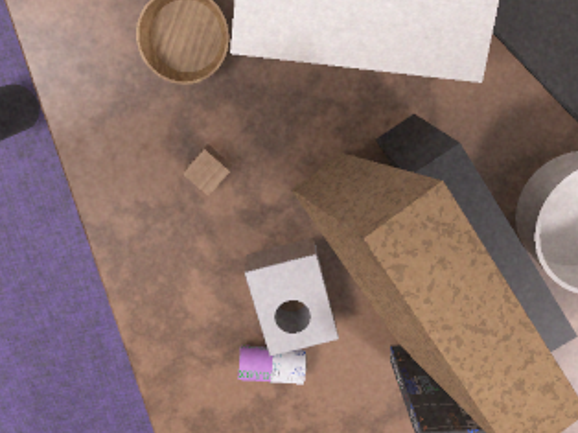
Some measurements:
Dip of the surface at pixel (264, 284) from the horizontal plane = 0°
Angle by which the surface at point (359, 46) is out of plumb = 90°
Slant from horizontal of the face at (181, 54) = 0°
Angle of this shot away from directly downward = 16°
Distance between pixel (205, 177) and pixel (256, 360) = 14 cm
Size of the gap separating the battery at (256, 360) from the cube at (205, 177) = 12 cm
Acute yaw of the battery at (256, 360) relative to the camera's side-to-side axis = 5°
